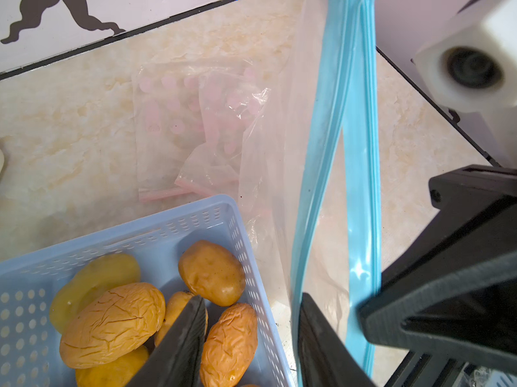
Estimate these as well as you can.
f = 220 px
[request] How far to the left or right of where the gripper is pointing is the zipper bag at pixel (x=360, y=174)?
[a] 0.049 meters to the left [b] 0.049 meters to the right
[reply] b
[request] 0.04 meters forward along the gripper axis — would that still leave it short of the zipper bag at pixel (x=360, y=174)?
[a] No [b] Yes
[reply] a
[request] Looking at the wrist feed, should the fingers be moved up or down to point at the zipper bag at pixel (x=360, y=174)?
[a] up [b] down
[reply] a
